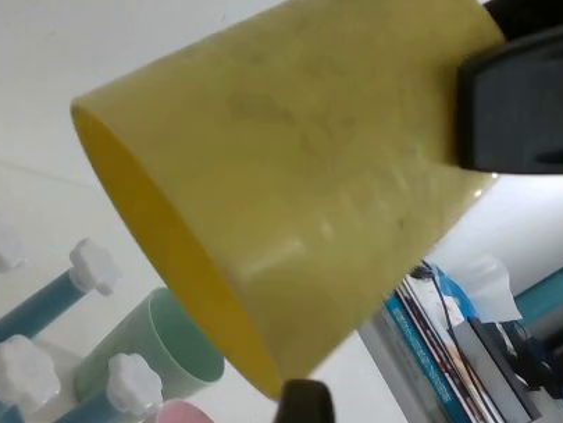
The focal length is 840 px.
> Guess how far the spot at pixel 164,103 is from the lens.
163 mm
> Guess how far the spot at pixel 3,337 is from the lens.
469 mm
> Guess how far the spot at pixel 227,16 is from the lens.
697 mm
